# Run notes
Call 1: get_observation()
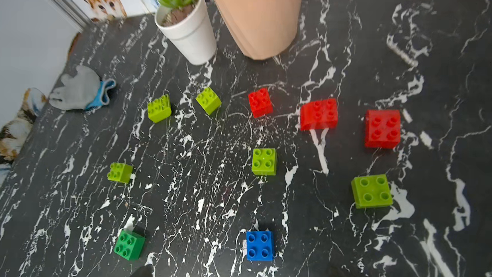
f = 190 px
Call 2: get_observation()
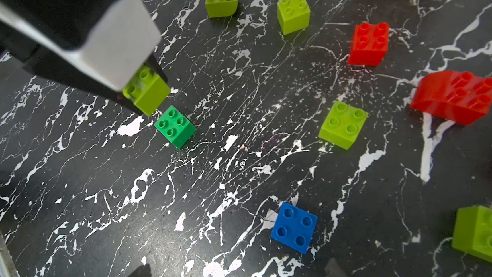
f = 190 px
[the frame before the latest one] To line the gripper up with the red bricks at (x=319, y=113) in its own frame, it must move 0.031 metres up.
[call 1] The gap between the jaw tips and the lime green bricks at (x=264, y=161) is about 0.183 metres.
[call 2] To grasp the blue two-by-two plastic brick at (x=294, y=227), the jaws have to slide right.
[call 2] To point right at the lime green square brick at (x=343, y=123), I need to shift 0.095 metres right and 0.041 metres up.
